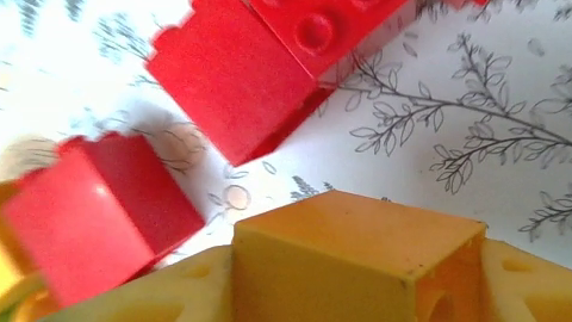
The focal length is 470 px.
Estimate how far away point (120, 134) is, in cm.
15.8
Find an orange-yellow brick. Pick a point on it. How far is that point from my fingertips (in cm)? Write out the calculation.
Where the fingertips would meet: at (353, 270), depth ≈ 9.3 cm
Orange-yellow brick: at (356, 286), depth ≈ 6.8 cm
Forward = object depth − fingertip depth = 6.8 − 9.3 = -2.5 cm
Right of the fingertips ≈ 0.0 cm
Down from the fingertips ≈ -0.7 cm
Total distance = √(forward² + right² + down²) = √((-2.5)² + 0.0² + (-0.7)²) = 2.6 cm
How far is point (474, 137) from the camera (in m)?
0.142
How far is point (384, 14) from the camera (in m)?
0.108
